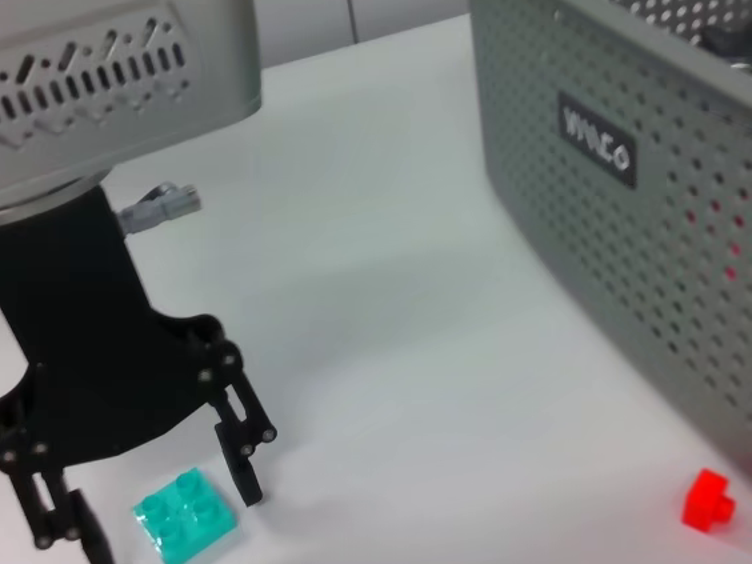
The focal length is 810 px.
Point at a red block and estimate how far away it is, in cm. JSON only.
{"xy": [706, 502], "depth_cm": 28.2}
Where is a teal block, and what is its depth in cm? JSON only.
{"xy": [186, 520], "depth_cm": 31.9}
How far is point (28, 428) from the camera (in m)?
0.244
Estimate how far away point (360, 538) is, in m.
0.309
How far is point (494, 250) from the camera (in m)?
0.428
